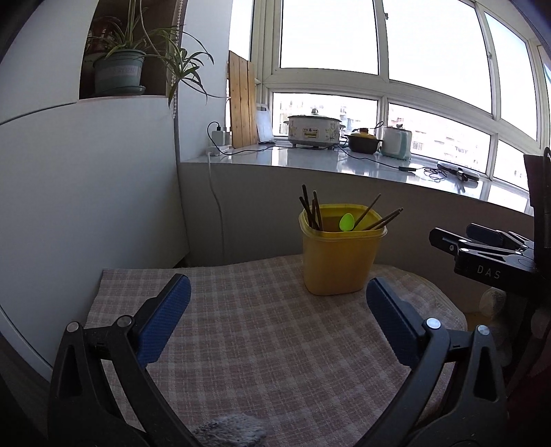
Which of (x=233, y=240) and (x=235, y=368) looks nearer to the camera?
(x=235, y=368)

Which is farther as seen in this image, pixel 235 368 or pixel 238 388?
pixel 235 368

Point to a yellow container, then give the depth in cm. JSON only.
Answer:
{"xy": [339, 265], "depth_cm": 33.2}

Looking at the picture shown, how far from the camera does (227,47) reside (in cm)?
64.4

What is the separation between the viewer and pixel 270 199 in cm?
54.7

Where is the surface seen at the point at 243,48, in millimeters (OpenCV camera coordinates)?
(-185, -957, 909)

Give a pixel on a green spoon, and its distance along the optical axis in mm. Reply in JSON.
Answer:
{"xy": [347, 222], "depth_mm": 329}

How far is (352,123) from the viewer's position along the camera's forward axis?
1105 millimetres

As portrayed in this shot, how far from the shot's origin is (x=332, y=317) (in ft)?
1.06

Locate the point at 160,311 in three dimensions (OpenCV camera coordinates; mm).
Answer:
(-45, 36, 67)

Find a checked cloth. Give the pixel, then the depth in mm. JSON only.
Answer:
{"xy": [258, 344], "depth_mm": 274}

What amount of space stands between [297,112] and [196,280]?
1.12 metres

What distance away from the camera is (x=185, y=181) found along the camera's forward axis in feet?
1.96

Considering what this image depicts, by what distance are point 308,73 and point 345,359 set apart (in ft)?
4.21

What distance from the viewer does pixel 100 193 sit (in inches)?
13.28

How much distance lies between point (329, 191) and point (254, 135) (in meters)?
0.70

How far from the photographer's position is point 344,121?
1.11 m

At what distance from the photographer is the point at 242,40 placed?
0.86 m

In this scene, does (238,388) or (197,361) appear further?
(197,361)

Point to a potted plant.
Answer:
[119, 70]

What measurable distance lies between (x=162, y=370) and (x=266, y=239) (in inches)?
17.25
